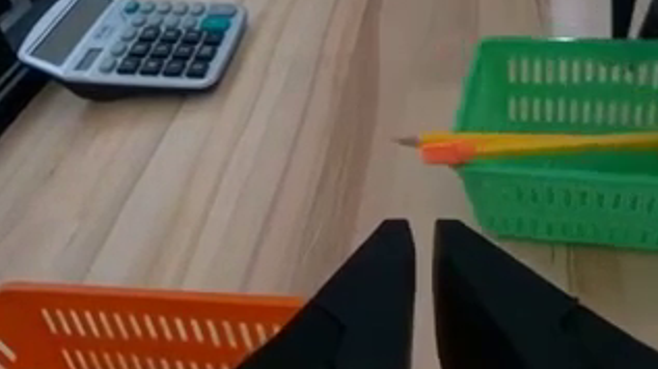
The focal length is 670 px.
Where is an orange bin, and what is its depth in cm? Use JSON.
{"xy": [55, 332], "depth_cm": 29.0}
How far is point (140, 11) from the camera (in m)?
0.553
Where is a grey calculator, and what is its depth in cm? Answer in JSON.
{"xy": [119, 44], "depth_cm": 51.3}
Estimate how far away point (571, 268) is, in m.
0.319
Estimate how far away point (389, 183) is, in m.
0.384
